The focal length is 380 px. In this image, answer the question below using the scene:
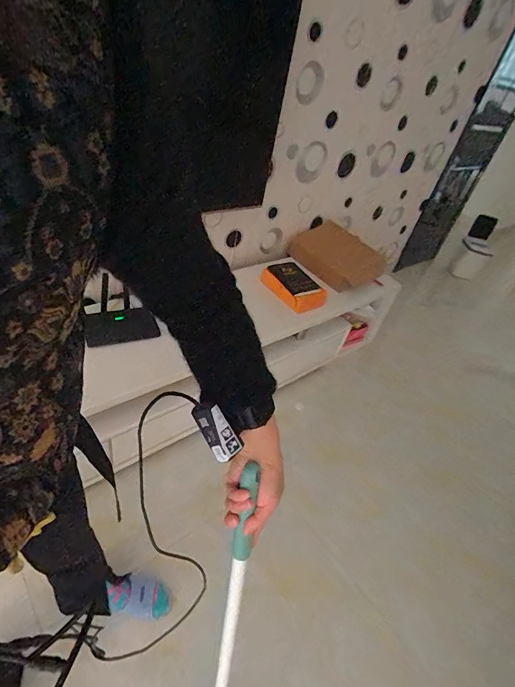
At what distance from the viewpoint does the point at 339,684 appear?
3.390 ft

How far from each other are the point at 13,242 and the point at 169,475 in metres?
1.155

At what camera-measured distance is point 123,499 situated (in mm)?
1145

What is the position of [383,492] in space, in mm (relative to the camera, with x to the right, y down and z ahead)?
(494, 585, 1489)

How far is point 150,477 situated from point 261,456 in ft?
2.741

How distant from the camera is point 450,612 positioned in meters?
1.165

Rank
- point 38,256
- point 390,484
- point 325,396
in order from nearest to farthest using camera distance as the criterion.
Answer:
point 38,256 < point 390,484 < point 325,396

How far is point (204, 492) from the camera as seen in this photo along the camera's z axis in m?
1.176

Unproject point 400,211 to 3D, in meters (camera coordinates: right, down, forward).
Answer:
(0.809, -0.743, 2.170)

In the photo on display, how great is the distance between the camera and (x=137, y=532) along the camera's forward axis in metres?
1.110

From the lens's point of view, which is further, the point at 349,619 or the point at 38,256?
the point at 349,619

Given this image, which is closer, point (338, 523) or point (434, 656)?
point (434, 656)

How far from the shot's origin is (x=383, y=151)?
5.788ft

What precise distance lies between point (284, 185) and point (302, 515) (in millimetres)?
1317

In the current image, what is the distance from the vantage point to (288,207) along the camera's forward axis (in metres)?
1.662

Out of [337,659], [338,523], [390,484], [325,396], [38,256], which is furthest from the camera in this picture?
[325,396]

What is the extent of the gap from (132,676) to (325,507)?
0.773 meters

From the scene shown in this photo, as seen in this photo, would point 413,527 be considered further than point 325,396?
No

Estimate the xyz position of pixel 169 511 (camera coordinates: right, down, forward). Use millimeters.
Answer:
(-269, 513, 1146)

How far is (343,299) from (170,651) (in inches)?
54.14

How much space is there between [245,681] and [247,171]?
147.5 cm

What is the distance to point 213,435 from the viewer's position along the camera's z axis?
1.418ft

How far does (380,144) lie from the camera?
1.768m
